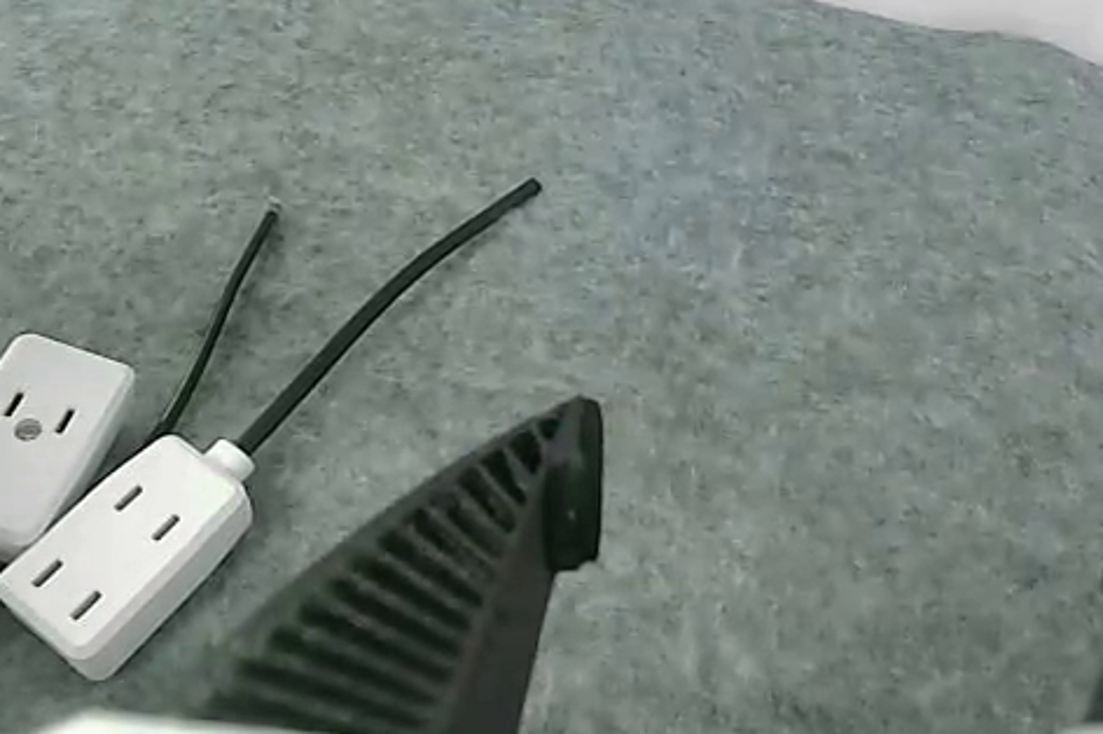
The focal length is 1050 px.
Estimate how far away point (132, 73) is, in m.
0.375
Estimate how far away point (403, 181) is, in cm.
35.9
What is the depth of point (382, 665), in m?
0.085
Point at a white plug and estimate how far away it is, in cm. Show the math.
Location: (146, 536)
Edges: (89, 494), (190, 595)
Apparent size = sqrt((190 - 89)^2 + (595 - 494)^2) = 143 px
Physical size ≈ 3.3 cm
Depth = focal length * physical size / apparent size = 1050 * 3.3 / 143 = 24.2 cm
